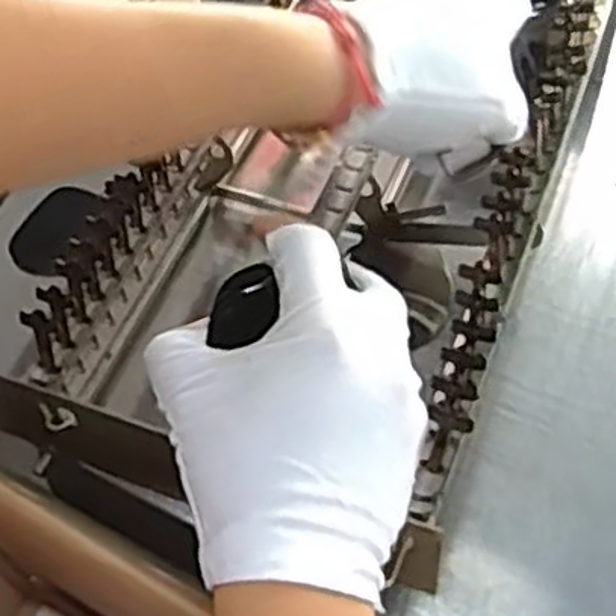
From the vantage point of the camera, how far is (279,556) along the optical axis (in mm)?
279

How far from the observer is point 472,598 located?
0.377 m

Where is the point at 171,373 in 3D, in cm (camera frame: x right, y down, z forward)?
(-4.5, 2.1, 32.2)

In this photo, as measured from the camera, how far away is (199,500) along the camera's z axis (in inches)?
11.82

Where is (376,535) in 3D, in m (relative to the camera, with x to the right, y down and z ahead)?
(0.021, 0.070, 0.304)

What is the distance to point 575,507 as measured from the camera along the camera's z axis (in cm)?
39.3

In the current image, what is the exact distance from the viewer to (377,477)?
0.306 metres

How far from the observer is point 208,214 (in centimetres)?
48.7

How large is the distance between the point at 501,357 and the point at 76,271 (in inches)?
7.42

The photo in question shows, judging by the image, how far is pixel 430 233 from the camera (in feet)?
1.481

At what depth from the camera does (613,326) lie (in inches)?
17.27

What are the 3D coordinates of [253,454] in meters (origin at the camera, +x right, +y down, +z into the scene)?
(-0.016, 0.044, 0.296)

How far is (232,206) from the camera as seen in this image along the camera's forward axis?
496 millimetres
